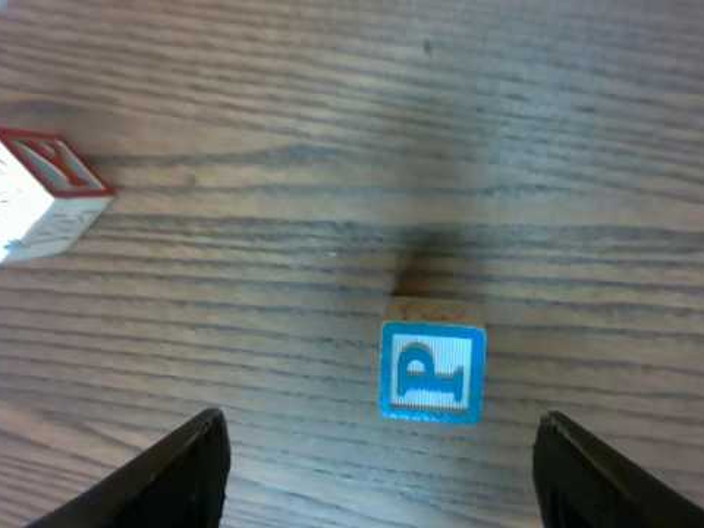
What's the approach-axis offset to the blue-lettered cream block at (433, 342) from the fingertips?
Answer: 3.9 cm
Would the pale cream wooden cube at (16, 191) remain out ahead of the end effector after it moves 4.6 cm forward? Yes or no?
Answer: yes
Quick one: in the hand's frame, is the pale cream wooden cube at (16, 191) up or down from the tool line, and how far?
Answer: up: 3.2 cm
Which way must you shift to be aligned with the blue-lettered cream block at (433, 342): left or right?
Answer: right
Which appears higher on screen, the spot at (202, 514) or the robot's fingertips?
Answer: the robot's fingertips
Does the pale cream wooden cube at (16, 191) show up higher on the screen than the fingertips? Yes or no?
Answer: yes
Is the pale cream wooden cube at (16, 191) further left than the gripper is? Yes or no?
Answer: yes
